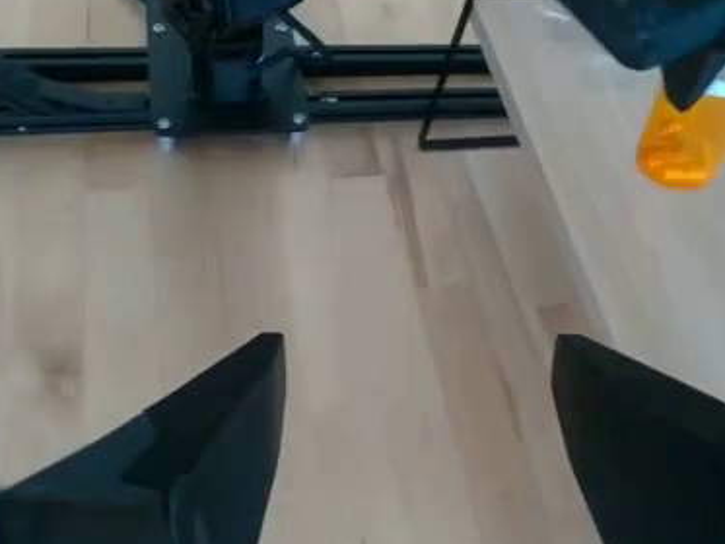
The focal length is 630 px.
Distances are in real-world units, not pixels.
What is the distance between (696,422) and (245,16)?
403 millimetres

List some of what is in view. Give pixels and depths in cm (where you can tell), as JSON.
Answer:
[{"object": "bench", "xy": [123, 304], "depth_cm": 43.5}, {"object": "light-wood shelf", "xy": [648, 90]}]

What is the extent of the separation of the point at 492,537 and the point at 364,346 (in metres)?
0.151

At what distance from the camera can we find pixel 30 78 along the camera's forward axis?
17.77 inches

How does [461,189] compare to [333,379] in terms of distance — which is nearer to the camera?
[333,379]

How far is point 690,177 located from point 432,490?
0.807 ft

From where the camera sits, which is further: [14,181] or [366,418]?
[14,181]

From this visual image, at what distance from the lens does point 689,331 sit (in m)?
0.331

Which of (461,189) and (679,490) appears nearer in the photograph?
(679,490)

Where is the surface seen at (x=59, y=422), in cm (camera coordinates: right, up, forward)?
(-19.0, -9.4, 39.0)

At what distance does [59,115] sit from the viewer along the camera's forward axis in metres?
0.475

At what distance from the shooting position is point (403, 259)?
1.625 ft

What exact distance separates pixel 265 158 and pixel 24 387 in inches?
9.74

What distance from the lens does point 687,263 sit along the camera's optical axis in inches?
13.92

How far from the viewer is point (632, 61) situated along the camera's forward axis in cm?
18.1

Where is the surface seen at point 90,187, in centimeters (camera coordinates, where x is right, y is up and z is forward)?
(-20.8, 6.5, 47.4)

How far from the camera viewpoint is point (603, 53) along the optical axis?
43.1cm

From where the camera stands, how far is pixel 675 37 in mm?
176
